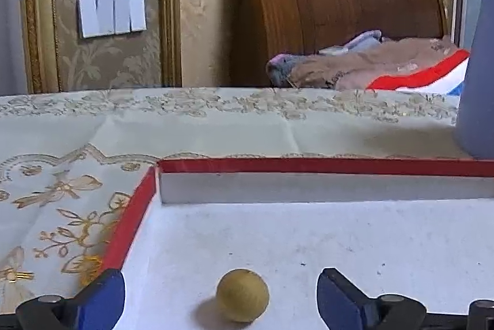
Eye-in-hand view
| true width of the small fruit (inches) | 1.1 |
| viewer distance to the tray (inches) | 12.4 |
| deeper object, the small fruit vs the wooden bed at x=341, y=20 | wooden bed |
